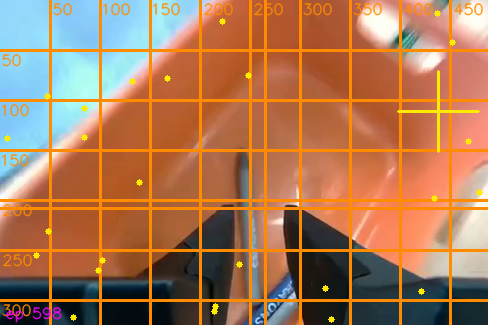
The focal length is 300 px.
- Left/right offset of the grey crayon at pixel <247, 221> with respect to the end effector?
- 0.4 cm left
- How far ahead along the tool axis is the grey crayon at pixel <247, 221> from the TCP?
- Approx. 5.5 cm
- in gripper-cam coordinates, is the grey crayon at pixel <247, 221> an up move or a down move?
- Down
